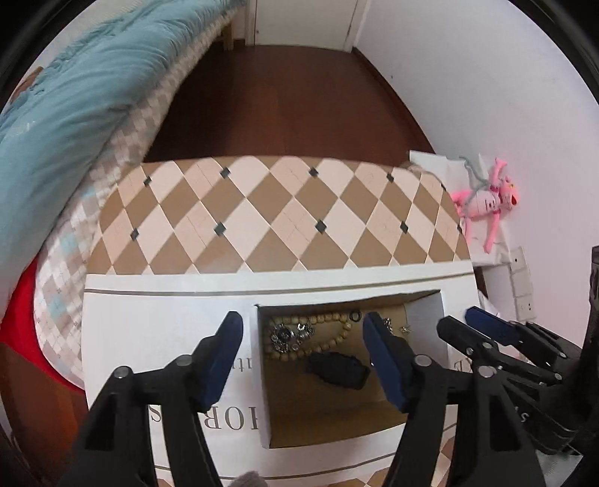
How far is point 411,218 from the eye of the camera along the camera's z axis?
30.4 centimetres

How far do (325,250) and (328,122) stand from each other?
0.99 meters

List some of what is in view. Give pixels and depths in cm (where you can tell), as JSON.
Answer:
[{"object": "teal duvet", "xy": [82, 86]}, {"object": "small ring", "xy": [355, 317]}, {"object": "wooden bead bracelet", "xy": [330, 326]}, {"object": "black band", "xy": [338, 370]}, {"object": "sheet", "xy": [157, 321], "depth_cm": 21.2}, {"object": "open cardboard box", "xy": [423, 318], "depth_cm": 21.8}]

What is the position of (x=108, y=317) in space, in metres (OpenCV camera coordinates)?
(-0.236, 0.078, 0.199)

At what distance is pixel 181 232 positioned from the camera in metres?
0.25

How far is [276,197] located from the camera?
28.3 cm

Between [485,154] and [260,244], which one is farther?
[485,154]

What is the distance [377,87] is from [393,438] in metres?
1.81

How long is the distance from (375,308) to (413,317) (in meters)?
0.05

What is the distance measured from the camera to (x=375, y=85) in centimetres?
125.1

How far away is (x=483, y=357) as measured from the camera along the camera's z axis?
9.9 centimetres

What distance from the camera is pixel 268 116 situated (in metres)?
0.97

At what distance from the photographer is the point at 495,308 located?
571 millimetres

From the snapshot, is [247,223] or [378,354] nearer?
[378,354]

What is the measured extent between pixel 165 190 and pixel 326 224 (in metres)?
0.22

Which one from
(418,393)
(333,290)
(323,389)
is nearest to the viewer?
(418,393)

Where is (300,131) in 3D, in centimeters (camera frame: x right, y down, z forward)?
(-0.4, -56.6, 95.5)

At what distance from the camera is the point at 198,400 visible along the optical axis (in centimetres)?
6.2
